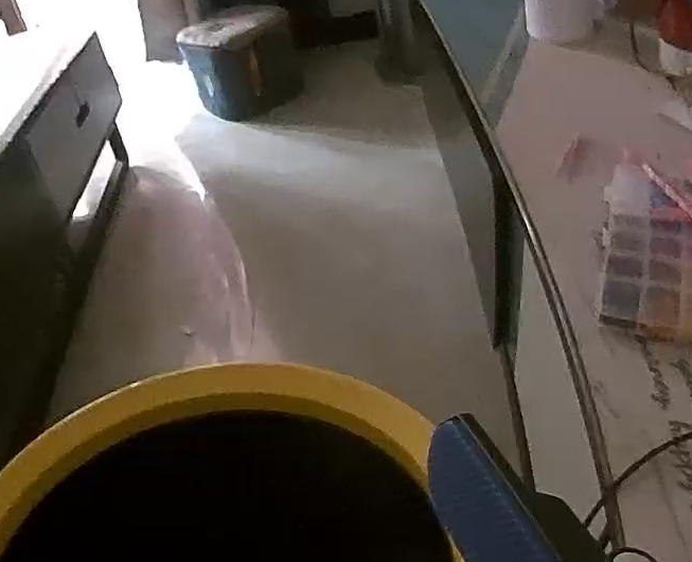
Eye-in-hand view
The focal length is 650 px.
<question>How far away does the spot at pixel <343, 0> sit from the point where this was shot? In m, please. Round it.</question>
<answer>1.9 m.</answer>
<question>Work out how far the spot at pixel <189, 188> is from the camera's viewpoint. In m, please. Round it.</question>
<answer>1.5 m.</answer>
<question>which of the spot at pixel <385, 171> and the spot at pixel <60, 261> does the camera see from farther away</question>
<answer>The spot at pixel <385, 171>.</answer>
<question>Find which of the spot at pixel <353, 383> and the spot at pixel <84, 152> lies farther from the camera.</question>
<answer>The spot at pixel <84, 152>.</answer>
